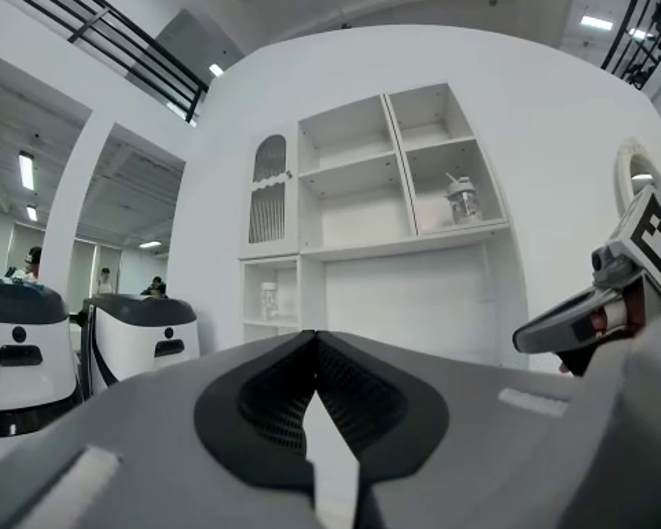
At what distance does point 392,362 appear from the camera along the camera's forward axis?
7.1 centimetres

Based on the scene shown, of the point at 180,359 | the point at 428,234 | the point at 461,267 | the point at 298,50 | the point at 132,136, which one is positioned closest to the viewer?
the point at 428,234

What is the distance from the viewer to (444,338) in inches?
29.28

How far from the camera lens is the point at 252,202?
0.811 metres

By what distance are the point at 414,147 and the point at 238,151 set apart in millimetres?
1188

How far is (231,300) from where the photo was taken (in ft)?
3.571

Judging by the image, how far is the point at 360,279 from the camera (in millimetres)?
884

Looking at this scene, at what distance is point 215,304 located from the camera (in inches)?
44.75

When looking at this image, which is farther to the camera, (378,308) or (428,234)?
(378,308)

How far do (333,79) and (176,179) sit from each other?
2168 millimetres

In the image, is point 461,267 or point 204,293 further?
point 204,293

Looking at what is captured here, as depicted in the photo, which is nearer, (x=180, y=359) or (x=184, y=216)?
(x=180, y=359)

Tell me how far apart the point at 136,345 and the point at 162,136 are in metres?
1.721

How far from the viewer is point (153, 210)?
2.744m

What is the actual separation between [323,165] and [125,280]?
20.003 ft

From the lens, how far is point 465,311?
28.65 inches

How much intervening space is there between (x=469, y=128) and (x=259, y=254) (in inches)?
35.29

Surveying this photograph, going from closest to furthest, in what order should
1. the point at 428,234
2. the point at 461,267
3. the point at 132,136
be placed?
the point at 428,234, the point at 461,267, the point at 132,136

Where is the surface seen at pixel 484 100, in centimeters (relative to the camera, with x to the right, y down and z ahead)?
(79.6, -77.7, 71.8)

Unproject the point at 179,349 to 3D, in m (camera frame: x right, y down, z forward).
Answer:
(-0.718, 0.439, 0.840)

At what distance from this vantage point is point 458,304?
73.9 centimetres

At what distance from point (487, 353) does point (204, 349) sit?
1454 mm

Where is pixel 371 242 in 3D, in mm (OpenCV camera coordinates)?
(130, -68, 645)
